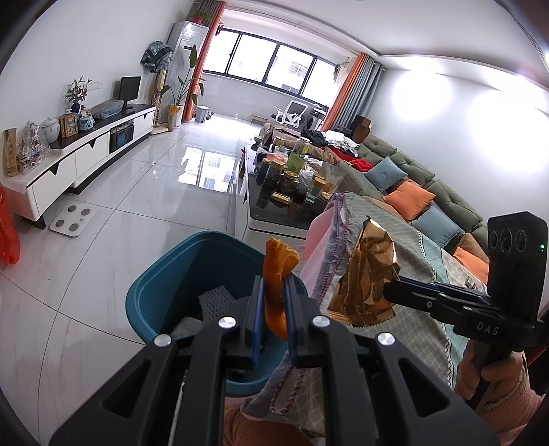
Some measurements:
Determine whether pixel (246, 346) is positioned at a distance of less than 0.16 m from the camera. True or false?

True.

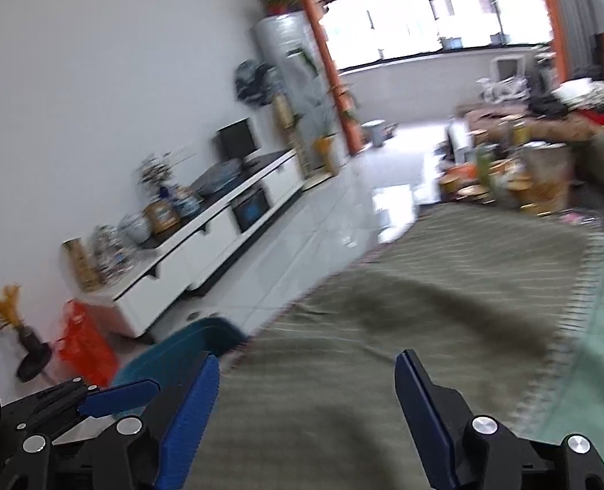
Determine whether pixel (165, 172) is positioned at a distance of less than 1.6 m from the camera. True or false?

False.

